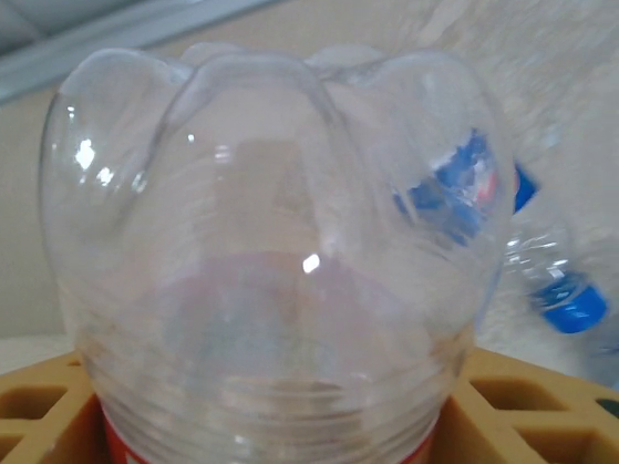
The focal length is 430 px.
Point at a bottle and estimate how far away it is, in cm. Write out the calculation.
Location: (542, 258)
Edges: (508, 269), (571, 236)
Apparent span = √((571 − 508)² + (269 − 236)²) = 71 px
Actual span ≈ 4.2 cm
Distance from the camera = focal length × actual span ÷ apparent span = 430 × 4.2 ÷ 71 = 25.4 cm
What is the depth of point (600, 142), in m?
0.261
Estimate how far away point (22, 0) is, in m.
0.398
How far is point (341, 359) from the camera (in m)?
0.041
